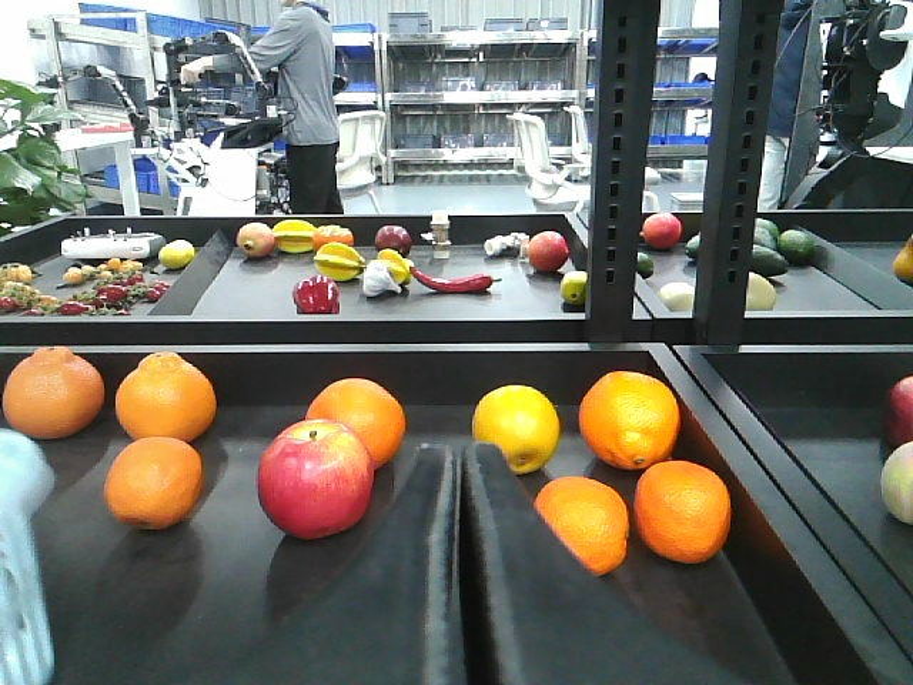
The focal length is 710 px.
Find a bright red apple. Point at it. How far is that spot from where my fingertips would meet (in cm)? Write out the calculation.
Where the fingertips would meet: pixel (465, 495), depth ≈ 12.0 cm
Bright red apple: pixel (315, 477), depth ≈ 55.7 cm
Forward = object depth − fingertip depth = 55.7 − 12.0 = 43.7 cm
Right of the fingertips ≈ -11.7 cm
Down from the fingertips ≈ 9.5 cm
Distance = √(forward² + right² + down²) = √(43.7² + (-11.7)² + 9.5²) = 46.2 cm
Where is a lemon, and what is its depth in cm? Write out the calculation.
Position in the image: (515, 417)
Edges: (483, 395), (553, 453)
Size in the image = √((553 − 483)² + (453 − 395)²) = 91 px
Physical size ≈ 8.3 cm
Depth = focal length × physical size ÷ size in the image = 710 × 8.3 ÷ 91 = 64.8 cm
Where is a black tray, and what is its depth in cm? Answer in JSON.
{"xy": [157, 607], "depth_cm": 51.5}
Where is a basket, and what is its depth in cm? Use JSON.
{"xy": [26, 477], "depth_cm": 40.1}
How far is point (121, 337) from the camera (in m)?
0.914
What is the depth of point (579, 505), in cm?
52.1
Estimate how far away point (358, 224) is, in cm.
152.6
